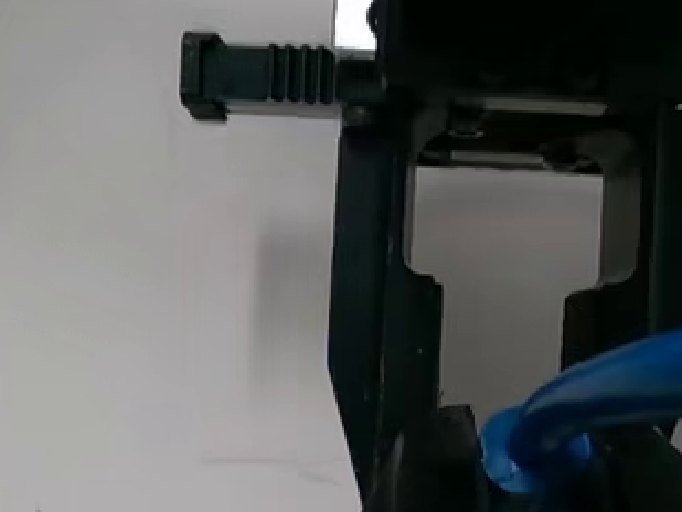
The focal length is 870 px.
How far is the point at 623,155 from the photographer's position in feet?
0.389

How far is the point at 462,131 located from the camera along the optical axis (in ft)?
0.398

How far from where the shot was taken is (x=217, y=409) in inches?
6.33

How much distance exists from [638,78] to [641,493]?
0.165 feet

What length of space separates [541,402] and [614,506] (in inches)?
0.42

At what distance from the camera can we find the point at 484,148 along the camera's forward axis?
0.130 metres

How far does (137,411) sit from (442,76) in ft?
0.301

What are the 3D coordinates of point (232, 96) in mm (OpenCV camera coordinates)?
(-15, -22, 128)

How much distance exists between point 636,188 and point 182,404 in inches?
3.58

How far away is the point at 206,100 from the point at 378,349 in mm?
44

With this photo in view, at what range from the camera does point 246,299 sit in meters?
0.177

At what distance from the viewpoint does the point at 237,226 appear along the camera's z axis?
0.188m

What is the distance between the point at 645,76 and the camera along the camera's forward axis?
0.099m

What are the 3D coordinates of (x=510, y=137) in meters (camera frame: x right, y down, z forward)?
(0.024, -0.017, 0.124)

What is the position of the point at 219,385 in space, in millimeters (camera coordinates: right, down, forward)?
(-22, 24, 164)

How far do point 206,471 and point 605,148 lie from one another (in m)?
0.086

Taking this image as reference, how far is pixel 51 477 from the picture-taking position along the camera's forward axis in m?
0.154

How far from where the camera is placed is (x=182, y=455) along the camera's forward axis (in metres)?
0.155
